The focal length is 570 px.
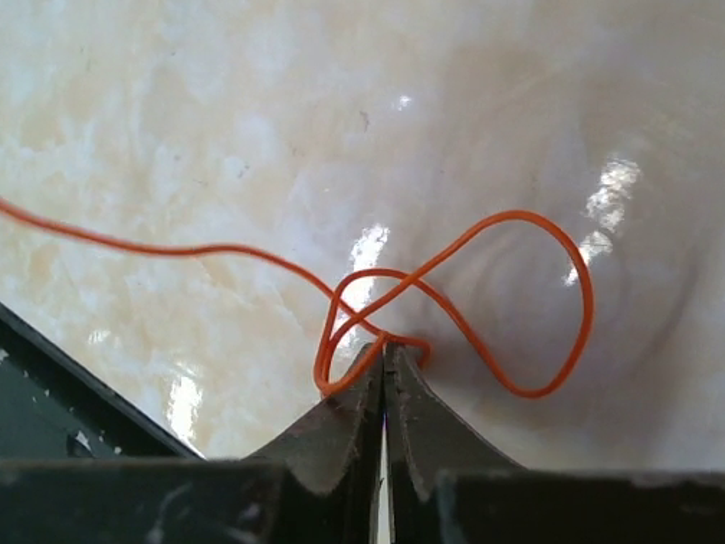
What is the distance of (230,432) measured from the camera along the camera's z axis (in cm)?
18.8

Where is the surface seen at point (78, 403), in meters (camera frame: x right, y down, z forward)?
(-0.115, 0.054, 0.235)

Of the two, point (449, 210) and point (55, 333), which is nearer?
point (449, 210)

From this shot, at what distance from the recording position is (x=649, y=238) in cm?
11.6

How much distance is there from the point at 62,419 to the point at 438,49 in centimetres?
20.8

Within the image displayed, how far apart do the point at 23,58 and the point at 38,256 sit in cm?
8.0

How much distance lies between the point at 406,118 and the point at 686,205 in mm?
69

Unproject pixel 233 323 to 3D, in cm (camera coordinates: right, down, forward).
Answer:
(-4.1, 1.6, 18.3)

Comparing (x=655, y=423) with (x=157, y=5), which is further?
(x=157, y=5)

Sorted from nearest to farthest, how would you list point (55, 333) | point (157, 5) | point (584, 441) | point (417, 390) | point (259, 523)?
1. point (259, 523)
2. point (417, 390)
3. point (584, 441)
4. point (157, 5)
5. point (55, 333)

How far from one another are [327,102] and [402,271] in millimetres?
51

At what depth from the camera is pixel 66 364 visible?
23.8cm

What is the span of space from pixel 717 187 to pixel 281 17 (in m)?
0.123

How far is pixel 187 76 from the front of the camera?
0.185 metres

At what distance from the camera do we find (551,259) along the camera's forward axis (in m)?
0.127

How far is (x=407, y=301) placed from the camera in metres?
0.149

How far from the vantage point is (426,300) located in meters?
0.146

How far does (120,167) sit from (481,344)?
0.146 meters

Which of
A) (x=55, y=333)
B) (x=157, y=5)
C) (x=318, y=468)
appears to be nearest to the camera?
(x=318, y=468)

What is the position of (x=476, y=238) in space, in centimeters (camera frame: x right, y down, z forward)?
(2.8, -0.8, 13.7)

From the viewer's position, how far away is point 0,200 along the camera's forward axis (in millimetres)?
252

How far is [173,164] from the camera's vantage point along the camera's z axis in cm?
19.2

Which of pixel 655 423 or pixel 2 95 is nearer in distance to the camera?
pixel 655 423
